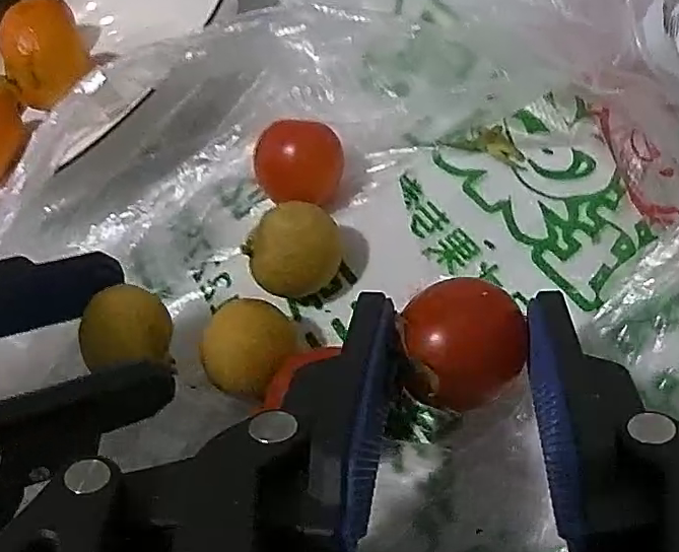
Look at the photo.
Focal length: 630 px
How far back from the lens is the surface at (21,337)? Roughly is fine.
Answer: 208 mm
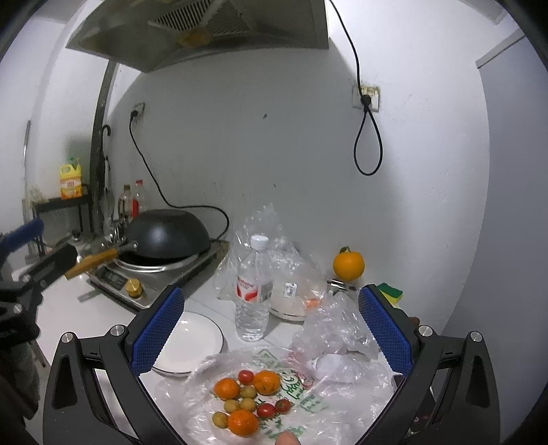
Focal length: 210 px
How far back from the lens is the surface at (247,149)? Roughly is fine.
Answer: 689 mm
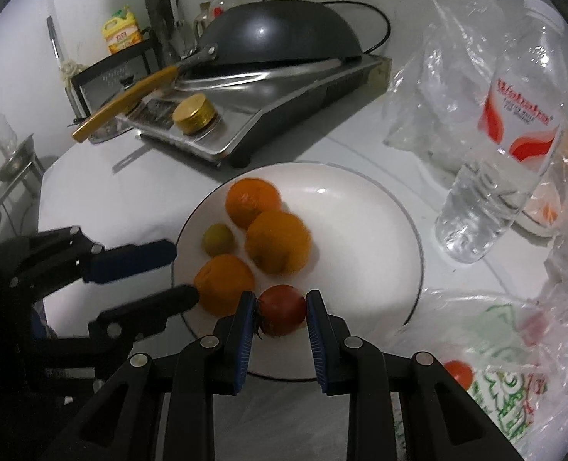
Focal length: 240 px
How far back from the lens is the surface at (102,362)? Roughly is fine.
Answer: 62 mm
